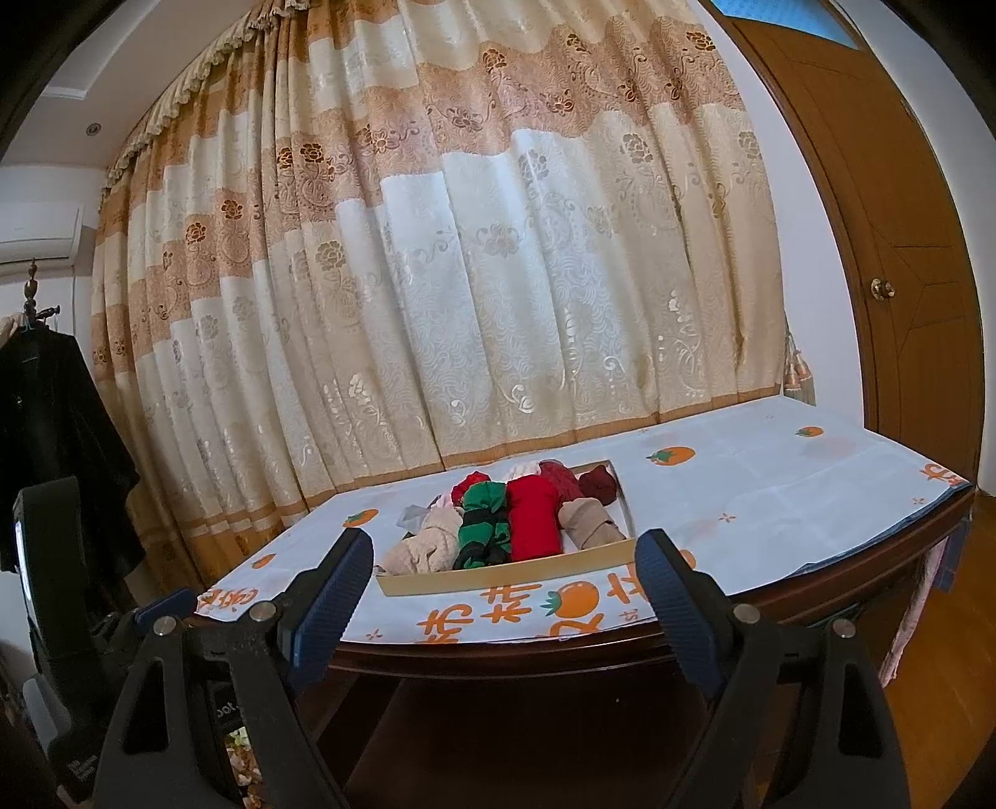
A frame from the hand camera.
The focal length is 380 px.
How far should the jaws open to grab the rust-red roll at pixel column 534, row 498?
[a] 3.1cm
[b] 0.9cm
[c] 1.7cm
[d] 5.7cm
[d]

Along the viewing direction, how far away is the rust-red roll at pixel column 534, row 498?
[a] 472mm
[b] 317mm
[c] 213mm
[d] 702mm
[a]

